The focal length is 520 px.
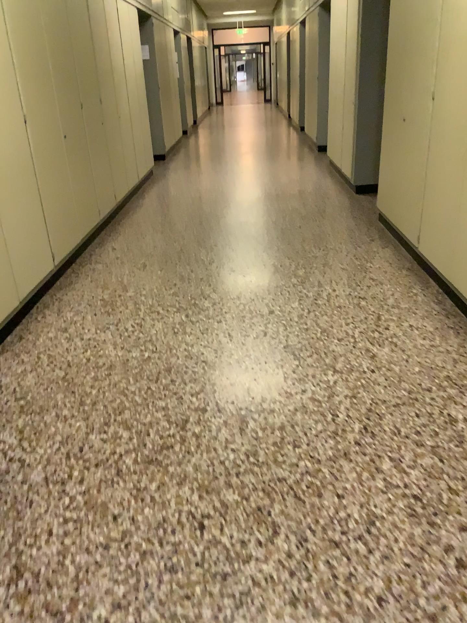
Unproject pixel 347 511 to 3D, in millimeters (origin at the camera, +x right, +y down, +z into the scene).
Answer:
(384, 687, 1727)

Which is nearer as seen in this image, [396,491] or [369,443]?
[396,491]

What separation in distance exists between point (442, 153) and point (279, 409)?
6.19 ft

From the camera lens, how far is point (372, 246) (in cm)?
420

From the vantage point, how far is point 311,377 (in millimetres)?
2477

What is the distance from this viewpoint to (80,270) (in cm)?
398

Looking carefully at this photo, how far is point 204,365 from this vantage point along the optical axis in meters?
2.63

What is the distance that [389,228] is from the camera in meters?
4.42

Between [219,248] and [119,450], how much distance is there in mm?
2479

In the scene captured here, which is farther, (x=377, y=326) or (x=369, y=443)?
(x=377, y=326)

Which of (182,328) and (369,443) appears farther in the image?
(182,328)

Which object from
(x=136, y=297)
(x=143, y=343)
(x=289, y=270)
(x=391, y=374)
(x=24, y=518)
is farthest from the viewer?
(x=289, y=270)

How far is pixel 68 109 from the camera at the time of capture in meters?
4.11

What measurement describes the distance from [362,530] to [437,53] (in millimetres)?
2683

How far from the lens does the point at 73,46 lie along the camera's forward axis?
4332 mm

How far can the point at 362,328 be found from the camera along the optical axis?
288 cm

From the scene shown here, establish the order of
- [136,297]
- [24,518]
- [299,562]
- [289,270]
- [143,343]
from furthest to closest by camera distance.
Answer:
1. [289,270]
2. [136,297]
3. [143,343]
4. [24,518]
5. [299,562]

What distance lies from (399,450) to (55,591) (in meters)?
1.28

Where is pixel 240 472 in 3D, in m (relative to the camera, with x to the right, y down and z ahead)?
(0.03, 0.62, 1.92)

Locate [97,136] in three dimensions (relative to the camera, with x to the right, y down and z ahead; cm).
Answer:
(-126, -157, 482)

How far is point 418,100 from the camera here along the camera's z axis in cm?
346

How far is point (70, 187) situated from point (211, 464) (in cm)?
286

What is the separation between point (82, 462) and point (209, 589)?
2.50 ft
